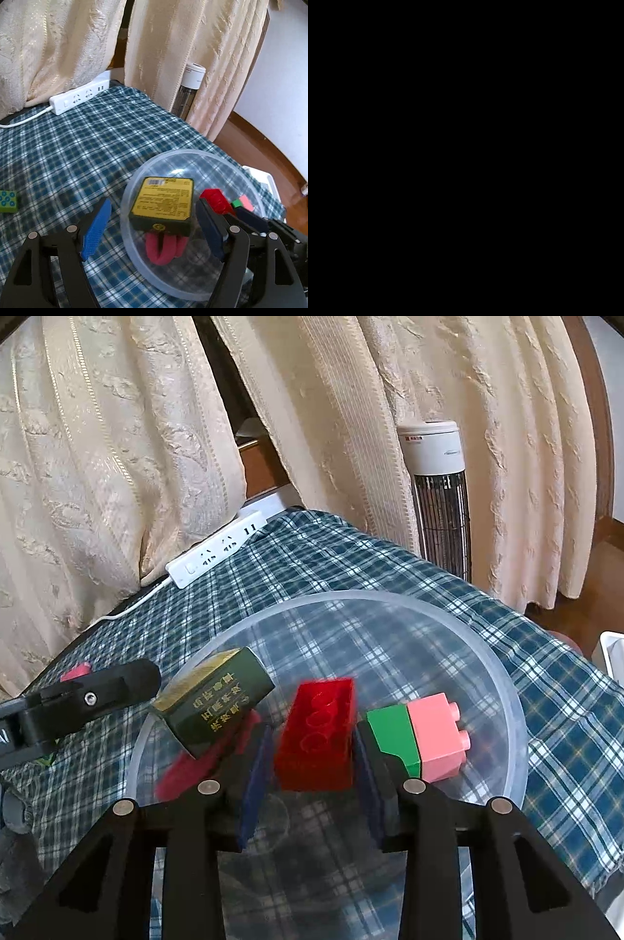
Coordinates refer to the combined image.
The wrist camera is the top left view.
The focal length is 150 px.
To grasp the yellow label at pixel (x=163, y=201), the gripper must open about 5.9 cm.
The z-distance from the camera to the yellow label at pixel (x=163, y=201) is 15.1 cm.
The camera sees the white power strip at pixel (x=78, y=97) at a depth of 31.7 cm.
